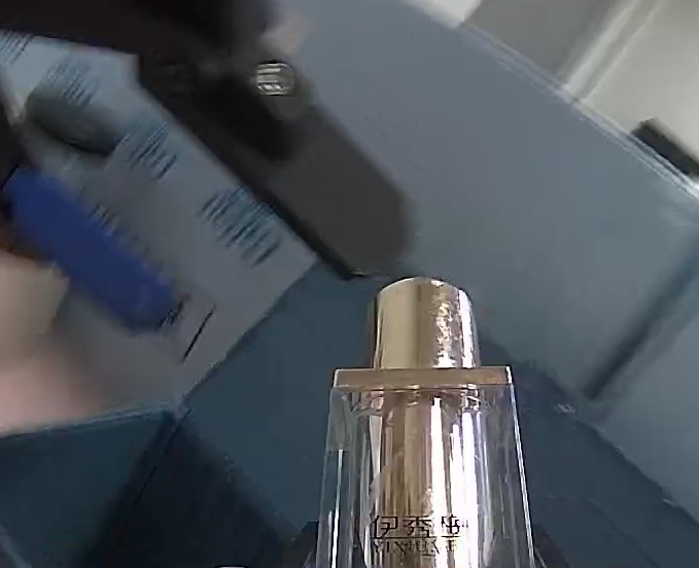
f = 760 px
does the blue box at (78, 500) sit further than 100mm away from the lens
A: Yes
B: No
A

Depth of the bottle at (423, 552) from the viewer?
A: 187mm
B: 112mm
B

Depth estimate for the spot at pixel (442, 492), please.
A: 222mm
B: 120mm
B

